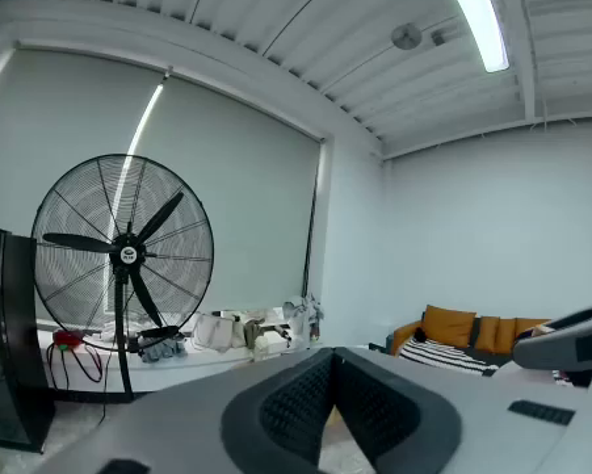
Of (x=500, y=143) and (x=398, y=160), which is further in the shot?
(x=398, y=160)

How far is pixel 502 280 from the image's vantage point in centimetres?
124.9

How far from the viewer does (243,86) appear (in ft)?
5.235

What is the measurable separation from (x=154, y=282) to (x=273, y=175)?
1.434 m

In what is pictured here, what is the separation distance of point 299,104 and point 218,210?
1286 millimetres

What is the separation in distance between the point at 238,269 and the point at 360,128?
2148mm

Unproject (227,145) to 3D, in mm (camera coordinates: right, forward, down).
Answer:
(-606, 1670, -800)

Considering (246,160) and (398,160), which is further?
(398,160)

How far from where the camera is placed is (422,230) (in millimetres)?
2047

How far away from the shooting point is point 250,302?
1.730 meters

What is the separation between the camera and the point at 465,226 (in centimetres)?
163.7

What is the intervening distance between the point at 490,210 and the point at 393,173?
1.355 m

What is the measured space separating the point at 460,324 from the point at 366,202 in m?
1.718

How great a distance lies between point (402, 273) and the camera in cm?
215.7

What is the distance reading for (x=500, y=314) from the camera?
1.188 m

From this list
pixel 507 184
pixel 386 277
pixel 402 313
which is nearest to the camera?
pixel 507 184

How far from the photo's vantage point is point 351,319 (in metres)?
2.074

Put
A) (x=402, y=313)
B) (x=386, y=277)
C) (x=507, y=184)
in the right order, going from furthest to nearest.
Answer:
1. (x=386, y=277)
2. (x=402, y=313)
3. (x=507, y=184)

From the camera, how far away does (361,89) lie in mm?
1715

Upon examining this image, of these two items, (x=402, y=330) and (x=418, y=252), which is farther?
(x=418, y=252)

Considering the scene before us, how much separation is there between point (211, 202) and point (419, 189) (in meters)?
2.279

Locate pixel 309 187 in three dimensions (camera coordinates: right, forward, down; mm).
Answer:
(136, 2156, -548)

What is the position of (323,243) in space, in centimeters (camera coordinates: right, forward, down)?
(27.2, 195.9, 6.4)
